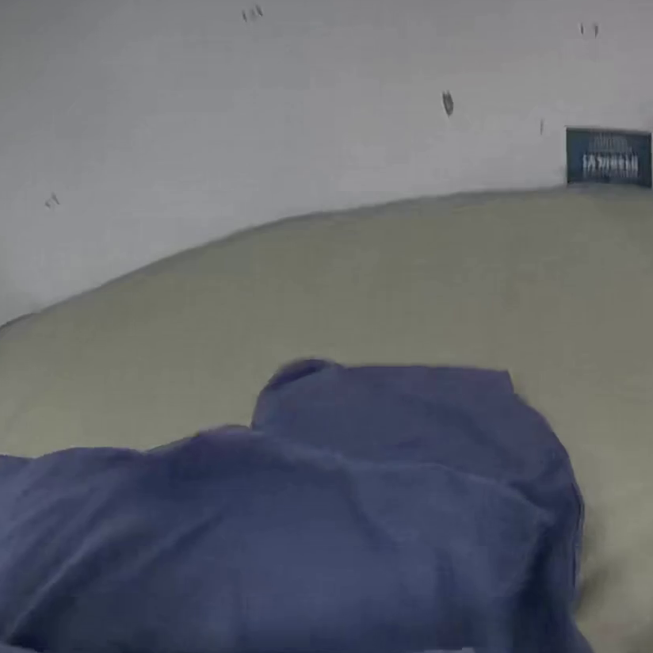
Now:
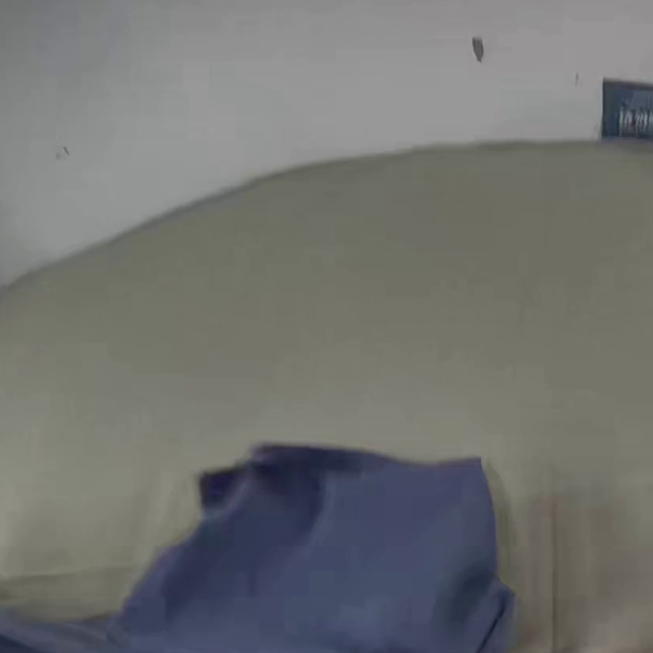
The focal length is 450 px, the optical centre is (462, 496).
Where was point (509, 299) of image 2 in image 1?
[480, 341]
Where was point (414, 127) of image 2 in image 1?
[389, 180]
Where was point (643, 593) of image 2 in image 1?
[613, 601]
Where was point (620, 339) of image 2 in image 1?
[584, 371]
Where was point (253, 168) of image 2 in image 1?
[237, 221]
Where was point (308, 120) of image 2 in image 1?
[289, 174]
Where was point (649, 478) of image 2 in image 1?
[614, 496]
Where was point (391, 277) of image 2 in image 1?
[369, 324]
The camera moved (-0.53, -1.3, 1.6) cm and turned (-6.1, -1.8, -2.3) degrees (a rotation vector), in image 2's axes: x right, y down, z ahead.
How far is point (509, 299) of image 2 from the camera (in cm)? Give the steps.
Match in image 1: (480, 341)
Lens distortion: too large to triangulate
Estimated depth ~ 32.2 cm
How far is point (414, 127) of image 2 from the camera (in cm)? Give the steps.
Match in image 1: (389, 180)
Lens distortion: too large to triangulate
Estimated depth ~ 65.8 cm
